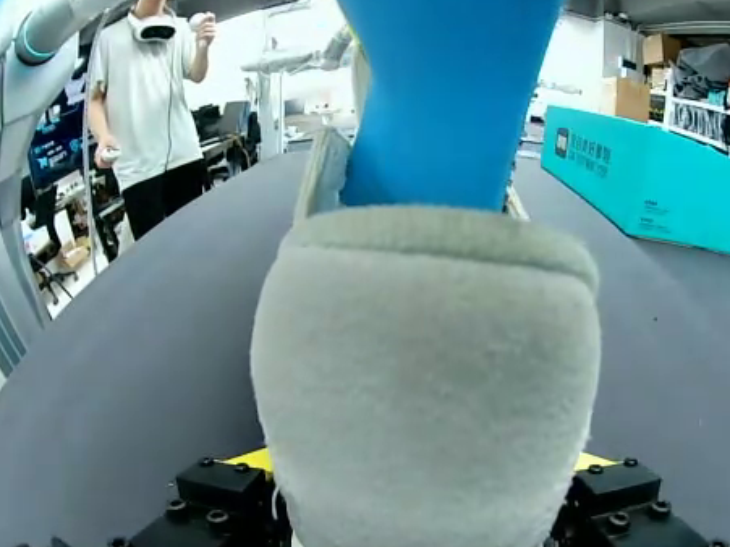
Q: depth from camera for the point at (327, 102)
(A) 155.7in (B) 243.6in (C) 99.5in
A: (A)
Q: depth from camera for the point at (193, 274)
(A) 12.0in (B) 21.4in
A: (A)
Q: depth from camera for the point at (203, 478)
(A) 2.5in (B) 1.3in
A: (A)
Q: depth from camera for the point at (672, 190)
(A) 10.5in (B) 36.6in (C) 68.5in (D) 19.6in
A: (A)
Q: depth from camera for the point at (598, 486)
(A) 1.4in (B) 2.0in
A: (B)
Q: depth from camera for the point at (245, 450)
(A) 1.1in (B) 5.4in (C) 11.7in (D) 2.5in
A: (B)
